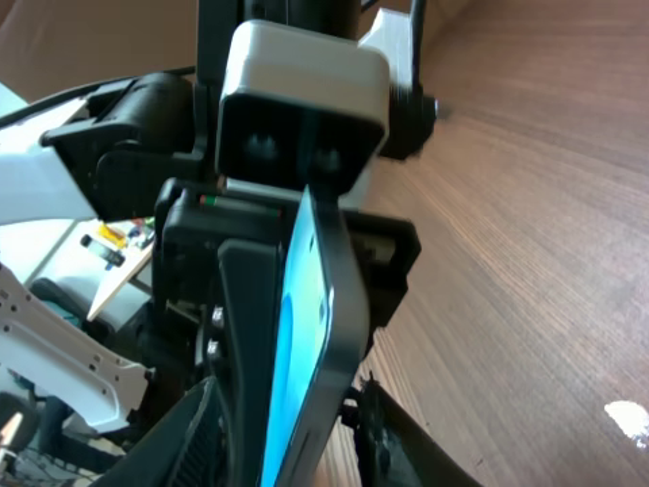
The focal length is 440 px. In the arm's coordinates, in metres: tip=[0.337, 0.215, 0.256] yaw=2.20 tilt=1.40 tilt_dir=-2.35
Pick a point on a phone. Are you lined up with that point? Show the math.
Phone: pixel (330, 357)
Where the gripper would land if it went straight down: below the picture
Gap right in the picture ≈ 0.025 m
Gap up in the picture ≈ -0.011 m (measured in the arm's xy plane; from this camera angle, the point appears above the landing spot)
Picture right, in the arm's axes = (cos(yaw), sin(yaw)) = (cos(2.20), sin(2.20)) = (-0.589, 0.808)
Picture up, in the arm's axes = (-sin(yaw), cos(yaw)) = (-0.808, -0.589)
Move = gap right × picture right + gap up × picture up = 0.025 × (-0.589, 0.808) + (-0.011) × (-0.808, -0.589) = (-0.006, 0.027) m
Goal = tip + move = (0.337, 0.215) + (-0.006, 0.027) = (0.331, 0.242) m
Length of the move = √((-0.006)² + 0.027²) = 0.028 m
Lined up (within 0.02 m)? 0.028 ≥ 0.02, so no
